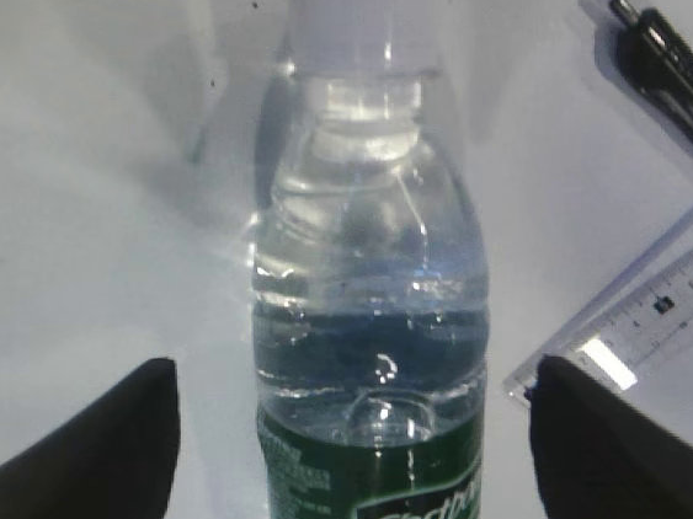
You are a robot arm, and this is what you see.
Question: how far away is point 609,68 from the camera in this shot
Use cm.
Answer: Point 609,68 sits about 16.4 centimetres away.

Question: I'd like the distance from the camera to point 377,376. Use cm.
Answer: About 13.4 centimetres from the camera.

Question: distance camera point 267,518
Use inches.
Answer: 8.6 inches.

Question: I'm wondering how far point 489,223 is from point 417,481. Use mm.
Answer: I'd say 77 millimetres.

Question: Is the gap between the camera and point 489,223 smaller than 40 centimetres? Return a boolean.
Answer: True

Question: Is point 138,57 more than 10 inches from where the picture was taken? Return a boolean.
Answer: False

